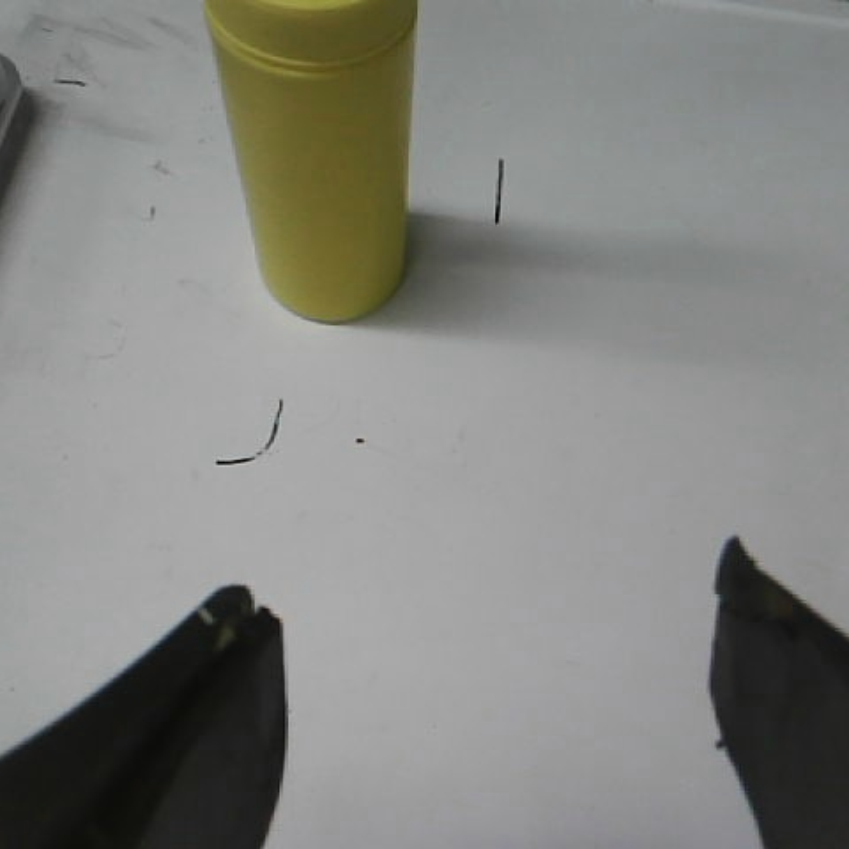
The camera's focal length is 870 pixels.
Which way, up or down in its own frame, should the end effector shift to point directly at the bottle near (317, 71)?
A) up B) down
A
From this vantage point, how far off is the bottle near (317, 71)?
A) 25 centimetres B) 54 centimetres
A
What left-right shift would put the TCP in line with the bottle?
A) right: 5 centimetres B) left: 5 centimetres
B
